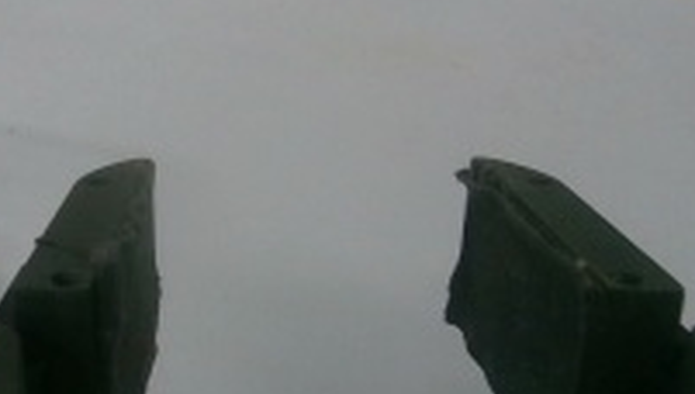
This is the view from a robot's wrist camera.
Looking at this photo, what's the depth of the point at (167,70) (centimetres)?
28.7
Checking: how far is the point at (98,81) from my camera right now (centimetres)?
28.2
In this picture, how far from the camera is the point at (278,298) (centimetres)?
21.3
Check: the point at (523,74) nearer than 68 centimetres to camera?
Yes.
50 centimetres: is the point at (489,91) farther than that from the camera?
No.
